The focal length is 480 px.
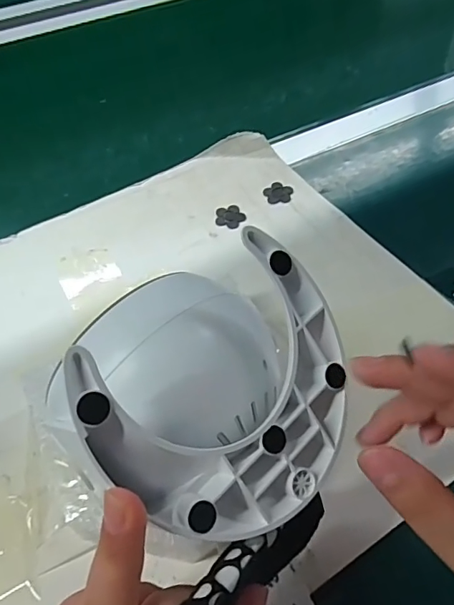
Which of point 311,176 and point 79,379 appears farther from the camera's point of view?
point 311,176

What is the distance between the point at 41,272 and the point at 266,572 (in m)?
0.284

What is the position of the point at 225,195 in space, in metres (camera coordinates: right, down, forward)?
(-0.002, -0.097, 0.437)

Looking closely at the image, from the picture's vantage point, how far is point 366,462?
0.191 m

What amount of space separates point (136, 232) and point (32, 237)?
8.9cm

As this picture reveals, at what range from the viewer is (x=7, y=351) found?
13.39 inches

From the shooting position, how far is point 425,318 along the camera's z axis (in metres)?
0.339

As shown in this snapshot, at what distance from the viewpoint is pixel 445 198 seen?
0.425 metres

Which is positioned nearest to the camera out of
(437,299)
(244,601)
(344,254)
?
(244,601)

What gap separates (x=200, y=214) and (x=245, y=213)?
0.130 feet

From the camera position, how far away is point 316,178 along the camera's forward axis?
0.454 metres

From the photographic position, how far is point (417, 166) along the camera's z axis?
450 millimetres

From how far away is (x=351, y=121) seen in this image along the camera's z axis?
1.674 ft

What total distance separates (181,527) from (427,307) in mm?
251

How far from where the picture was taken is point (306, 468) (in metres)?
0.203

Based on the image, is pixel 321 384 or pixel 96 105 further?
pixel 96 105

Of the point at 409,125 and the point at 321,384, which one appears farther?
the point at 409,125

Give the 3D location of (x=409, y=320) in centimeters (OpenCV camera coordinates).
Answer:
(12.8, 1.3, 33.9)

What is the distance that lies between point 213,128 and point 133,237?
182 millimetres

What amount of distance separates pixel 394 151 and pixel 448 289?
0.171 meters

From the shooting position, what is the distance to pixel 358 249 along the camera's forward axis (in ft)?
1.290

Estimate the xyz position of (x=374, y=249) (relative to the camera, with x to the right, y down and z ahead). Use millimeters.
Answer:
(120, -43, 393)

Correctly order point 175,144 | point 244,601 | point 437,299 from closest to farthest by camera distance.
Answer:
point 244,601 → point 437,299 → point 175,144
